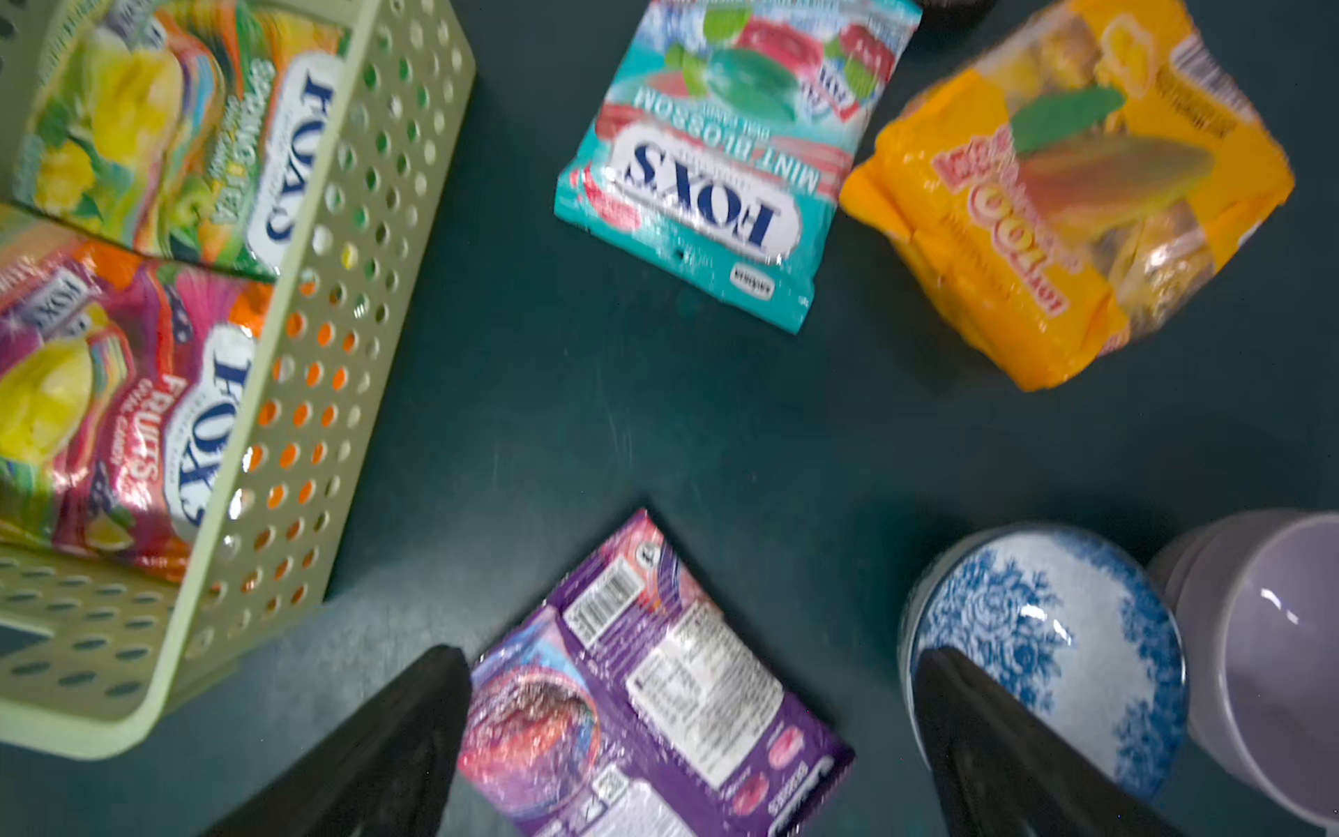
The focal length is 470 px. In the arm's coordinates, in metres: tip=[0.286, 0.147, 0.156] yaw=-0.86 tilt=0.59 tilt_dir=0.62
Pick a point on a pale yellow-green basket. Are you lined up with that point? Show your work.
Pale yellow-green basket: at (146, 640)
Going straight down, the gripper lands at: (671, 556)
Gap right in the picture ≈ -0.198 m
Gap up in the picture ≈ -0.023 m
Picture right, in the arm's axes = (cos(yaw), sin(yaw)) = (cos(-0.86), sin(-0.86)) = (0.652, -0.758)
Picture up, in the arm's axes = (-sin(yaw), cos(yaw)) = (0.758, 0.652)
Move = gap right × picture right + gap up × picture up = -0.198 × (0.652, -0.758) + (-0.023) × (0.758, 0.652) = (-0.147, 0.135) m
Target = tip + move = (0.286, 0.147) + (-0.147, 0.135) = (0.139, 0.282) m
Length of the move = √((-0.147)² + 0.135²) = 0.200 m
Lined up (within 0.02 m)? 0.200 ≥ 0.02, so no
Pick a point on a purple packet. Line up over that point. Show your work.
Purple packet: at (634, 730)
Going straight down, the gripper lands at: (671, 556)
Gap right in the picture ≈ -0.016 m
Gap up in the picture ≈ -0.069 m
Picture right, in the arm's axes = (cos(yaw), sin(yaw)) = (cos(-0.86), sin(-0.86)) = (0.652, -0.758)
Picture up, in the arm's axes = (-sin(yaw), cos(yaw)) = (0.758, 0.652)
Move = gap right × picture right + gap up × picture up = -0.016 × (0.652, -0.758) + (-0.069) × (0.758, 0.652) = (-0.063, -0.033) m
Target = tip + move = (0.286, 0.147) + (-0.063, -0.033) = (0.223, 0.114) m
Length of the move = √((-0.063)² + (-0.033)²) = 0.071 m
Lined up before moving (within 0.02 m)? 0.071 ≥ 0.02, so no
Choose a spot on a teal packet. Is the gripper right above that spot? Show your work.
Teal packet: at (704, 176)
Going straight down, the gripper lands at: (671, 556)
Gap right in the picture ≈ 0.014 m
Gap up in the picture ≈ 0.173 m
Picture right, in the arm's axes = (cos(yaw), sin(yaw)) = (cos(-0.86), sin(-0.86)) = (0.652, -0.758)
Picture up, in the arm's axes = (-sin(yaw), cos(yaw)) = (0.758, 0.652)
Move = gap right × picture right + gap up × picture up = 0.014 × (0.652, -0.758) + 0.173 × (0.758, 0.652) = (0.140, 0.102) m
Target = tip + move = (0.286, 0.147) + (0.140, 0.102) = (0.426, 0.249) m
Length of the move = √(0.140² + 0.102²) = 0.173 m
Lined up (within 0.02 m)? 0.173 ≥ 0.02, so no
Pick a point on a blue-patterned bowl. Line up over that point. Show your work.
Blue-patterned bowl: at (1034, 597)
Going straight down, the gripper lands at: (671, 556)
Gap right in the picture ≈ 0.171 m
Gap up in the picture ≈ -0.017 m
Picture right, in the arm's axes = (cos(yaw), sin(yaw)) = (cos(-0.86), sin(-0.86)) = (0.652, -0.758)
Picture up, in the arm's axes = (-sin(yaw), cos(yaw)) = (0.758, 0.652)
Move = gap right × picture right + gap up × picture up = 0.171 × (0.652, -0.758) + (-0.017) × (0.758, 0.652) = (0.099, -0.141) m
Target = tip + move = (0.286, 0.147) + (0.099, -0.141) = (0.385, 0.006) m
Length of the move = √(0.099² + (-0.141)²) = 0.172 m
Lined up before moving (within 0.02 m)? 0.172 ≥ 0.02, so no
